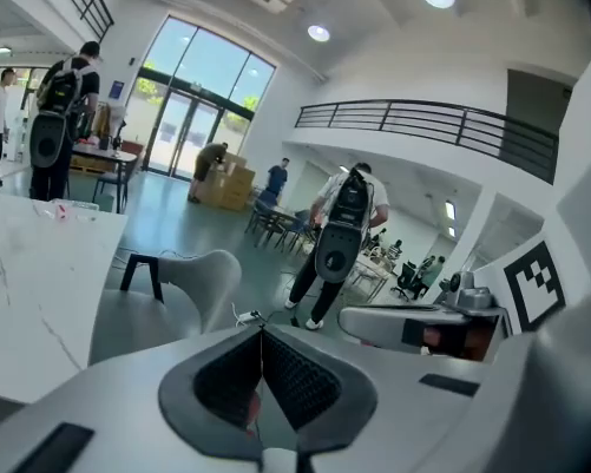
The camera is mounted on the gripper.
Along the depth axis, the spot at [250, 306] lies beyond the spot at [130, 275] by 3 ft.
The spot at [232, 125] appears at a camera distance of 16 ft.
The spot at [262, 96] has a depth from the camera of 15 ft.
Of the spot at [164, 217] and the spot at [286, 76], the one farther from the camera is the spot at [286, 76].
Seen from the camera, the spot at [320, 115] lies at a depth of 15 ft.
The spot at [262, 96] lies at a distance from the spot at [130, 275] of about 20 ft.
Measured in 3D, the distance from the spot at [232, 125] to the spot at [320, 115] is 9 ft.
